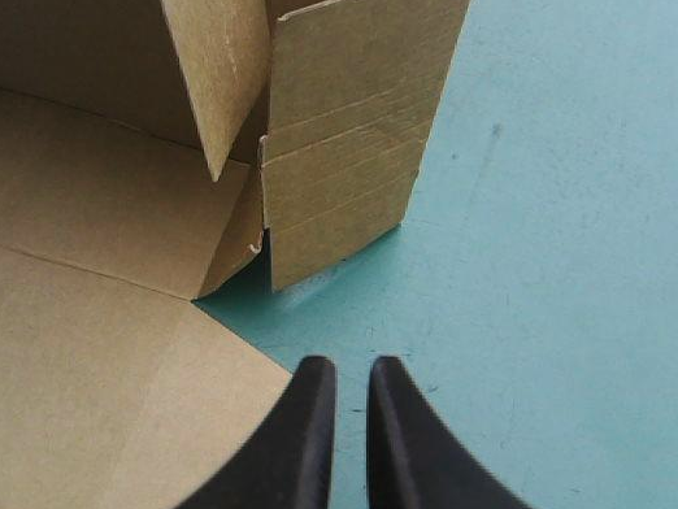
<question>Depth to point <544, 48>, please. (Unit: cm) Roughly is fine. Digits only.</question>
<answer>47</answer>
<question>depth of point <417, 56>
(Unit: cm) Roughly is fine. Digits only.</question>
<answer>27</answer>
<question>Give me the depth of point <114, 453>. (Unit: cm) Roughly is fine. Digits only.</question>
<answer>34</answer>
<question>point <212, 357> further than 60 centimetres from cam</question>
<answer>no</answer>
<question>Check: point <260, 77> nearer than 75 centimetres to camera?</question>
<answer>yes</answer>
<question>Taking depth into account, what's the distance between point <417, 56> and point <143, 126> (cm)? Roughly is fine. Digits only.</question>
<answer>21</answer>
